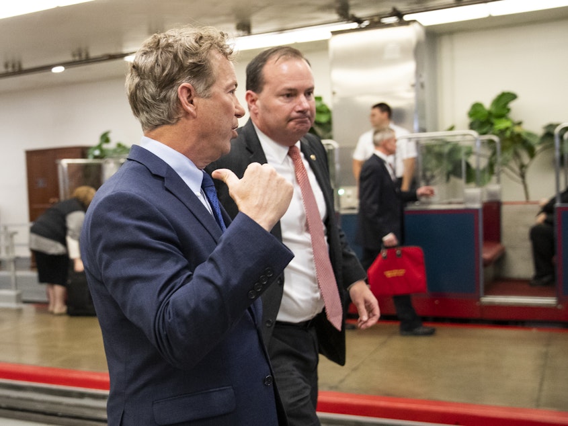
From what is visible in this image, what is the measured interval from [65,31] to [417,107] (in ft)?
14.6

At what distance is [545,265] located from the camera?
6699 mm

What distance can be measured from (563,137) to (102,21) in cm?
516

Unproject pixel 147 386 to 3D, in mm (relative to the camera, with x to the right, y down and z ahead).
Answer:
(-268, 340, 1257)

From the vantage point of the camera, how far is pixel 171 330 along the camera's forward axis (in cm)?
111

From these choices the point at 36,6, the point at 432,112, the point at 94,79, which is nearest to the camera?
the point at 36,6

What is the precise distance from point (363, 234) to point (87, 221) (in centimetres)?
447

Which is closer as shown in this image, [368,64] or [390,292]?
[390,292]

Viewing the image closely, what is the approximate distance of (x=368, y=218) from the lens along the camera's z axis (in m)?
5.44

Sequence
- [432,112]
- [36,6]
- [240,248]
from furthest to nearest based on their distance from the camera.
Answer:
1. [432,112]
2. [36,6]
3. [240,248]

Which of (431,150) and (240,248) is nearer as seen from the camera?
(240,248)

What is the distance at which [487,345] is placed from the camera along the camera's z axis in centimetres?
514

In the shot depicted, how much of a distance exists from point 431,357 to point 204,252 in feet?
12.9

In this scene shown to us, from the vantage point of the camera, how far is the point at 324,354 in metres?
2.44

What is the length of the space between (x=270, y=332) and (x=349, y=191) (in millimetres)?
5203

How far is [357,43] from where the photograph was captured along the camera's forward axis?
7.78 meters

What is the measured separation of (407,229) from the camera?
6.10m

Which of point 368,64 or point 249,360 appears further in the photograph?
point 368,64

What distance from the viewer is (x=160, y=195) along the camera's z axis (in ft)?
4.13

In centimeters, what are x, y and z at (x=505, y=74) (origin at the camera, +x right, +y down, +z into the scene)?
(326, -204, 941)

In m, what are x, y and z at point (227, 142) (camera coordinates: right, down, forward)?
(-0.12, -0.15, 1.39)

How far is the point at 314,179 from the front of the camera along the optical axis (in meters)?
2.48

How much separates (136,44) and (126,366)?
8192 mm
